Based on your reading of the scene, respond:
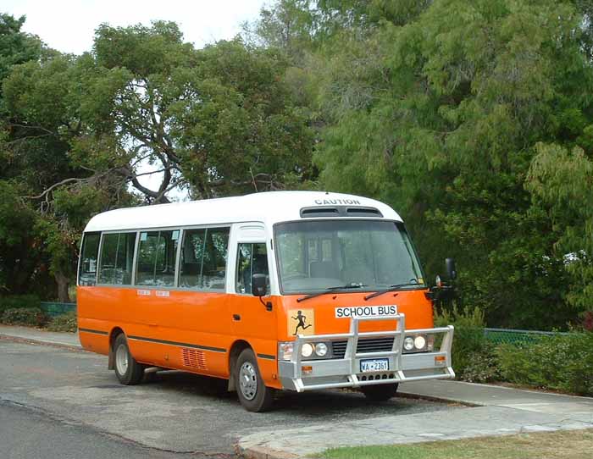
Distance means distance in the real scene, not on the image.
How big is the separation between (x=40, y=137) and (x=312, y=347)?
2327cm

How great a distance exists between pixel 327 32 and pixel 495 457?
14706 millimetres

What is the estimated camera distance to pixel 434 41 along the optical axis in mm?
17766

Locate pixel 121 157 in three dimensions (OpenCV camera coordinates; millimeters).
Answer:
(-4935, -2043, 27156)

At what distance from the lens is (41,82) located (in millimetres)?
30000

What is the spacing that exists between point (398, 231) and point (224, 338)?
2.86 metres

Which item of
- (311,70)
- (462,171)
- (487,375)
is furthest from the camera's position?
(311,70)

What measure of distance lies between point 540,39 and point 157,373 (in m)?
9.32

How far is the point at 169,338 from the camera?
1479cm

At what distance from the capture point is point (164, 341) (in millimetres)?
14938

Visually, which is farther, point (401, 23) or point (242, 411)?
point (401, 23)

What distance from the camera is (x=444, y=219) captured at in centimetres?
1794

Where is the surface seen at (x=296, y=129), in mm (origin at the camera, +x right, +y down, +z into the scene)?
(13, -2946, 28484)

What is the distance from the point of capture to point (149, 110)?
27062 millimetres

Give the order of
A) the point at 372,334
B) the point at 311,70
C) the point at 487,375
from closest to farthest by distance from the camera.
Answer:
the point at 372,334 < the point at 487,375 < the point at 311,70

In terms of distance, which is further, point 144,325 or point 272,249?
point 144,325

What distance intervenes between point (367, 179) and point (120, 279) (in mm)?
5209

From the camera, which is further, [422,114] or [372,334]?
[422,114]

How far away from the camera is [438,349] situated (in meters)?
15.4

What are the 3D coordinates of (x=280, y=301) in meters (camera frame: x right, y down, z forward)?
(-0.20, 0.91, 12.05)

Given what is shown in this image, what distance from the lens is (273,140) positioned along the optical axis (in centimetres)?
2795

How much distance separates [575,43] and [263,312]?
8.88 metres

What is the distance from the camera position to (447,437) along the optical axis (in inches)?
392
